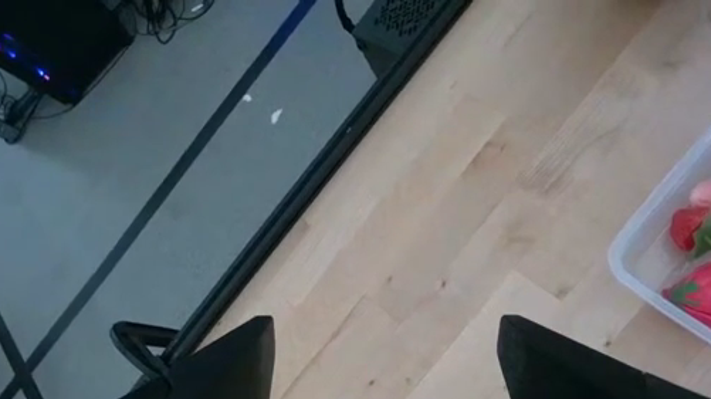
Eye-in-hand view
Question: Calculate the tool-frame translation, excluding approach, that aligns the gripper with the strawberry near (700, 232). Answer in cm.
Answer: right: 23.7, then down: 3.6

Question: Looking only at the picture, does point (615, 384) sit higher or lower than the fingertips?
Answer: lower

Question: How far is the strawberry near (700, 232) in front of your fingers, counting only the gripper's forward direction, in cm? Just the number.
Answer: 21.3

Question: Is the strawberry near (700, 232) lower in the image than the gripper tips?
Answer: no

